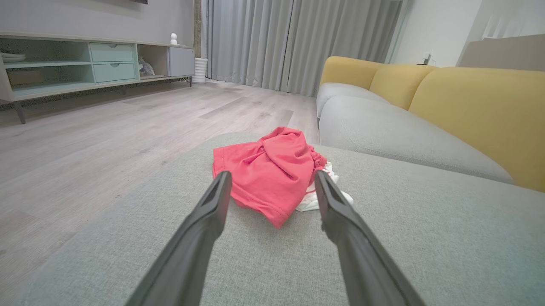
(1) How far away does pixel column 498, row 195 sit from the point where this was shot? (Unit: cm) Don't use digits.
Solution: thirty-six centimetres
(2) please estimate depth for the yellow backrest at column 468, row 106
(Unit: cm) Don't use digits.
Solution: ninety-four centimetres
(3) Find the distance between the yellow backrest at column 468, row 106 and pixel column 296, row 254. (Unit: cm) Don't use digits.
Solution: one hundred twenty-one centimetres
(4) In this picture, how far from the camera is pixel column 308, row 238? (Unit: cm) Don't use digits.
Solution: twenty-three centimetres
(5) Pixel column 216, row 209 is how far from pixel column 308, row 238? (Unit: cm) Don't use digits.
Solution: seventeen centimetres
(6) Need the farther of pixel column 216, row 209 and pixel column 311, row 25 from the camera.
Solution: pixel column 311, row 25
